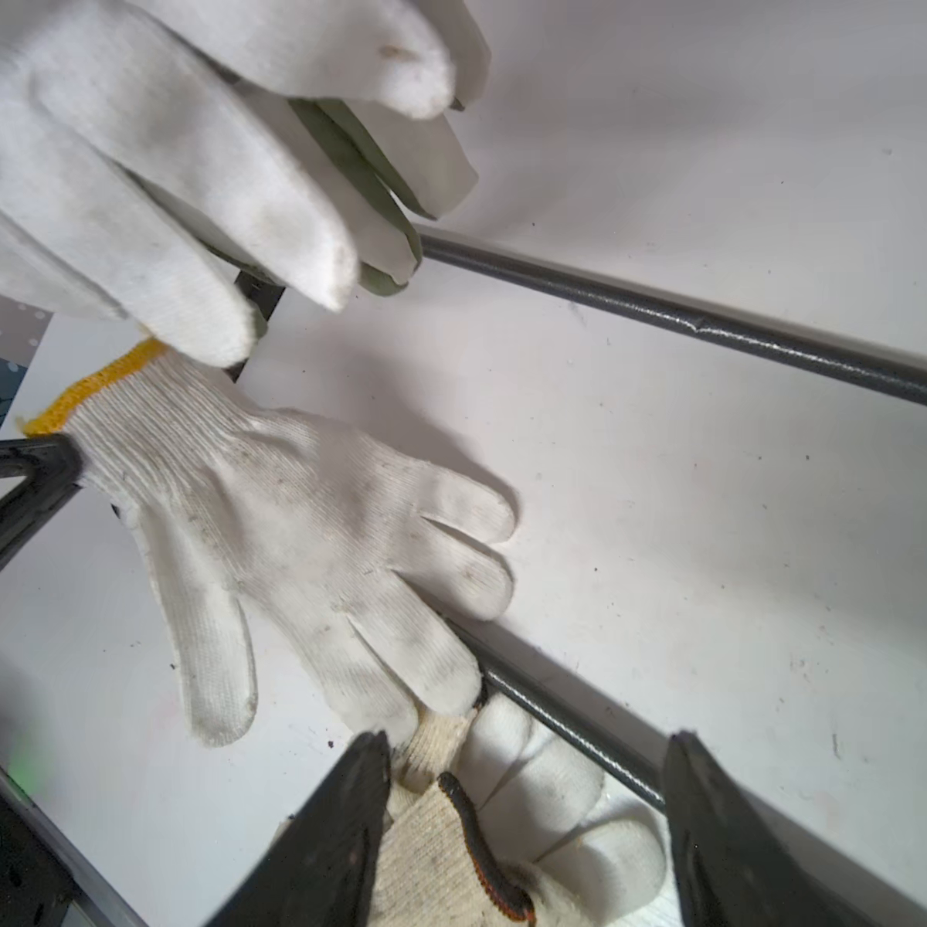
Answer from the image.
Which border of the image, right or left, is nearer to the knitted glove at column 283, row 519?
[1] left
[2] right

[1]

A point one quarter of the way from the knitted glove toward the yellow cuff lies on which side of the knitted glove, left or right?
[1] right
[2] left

[2]

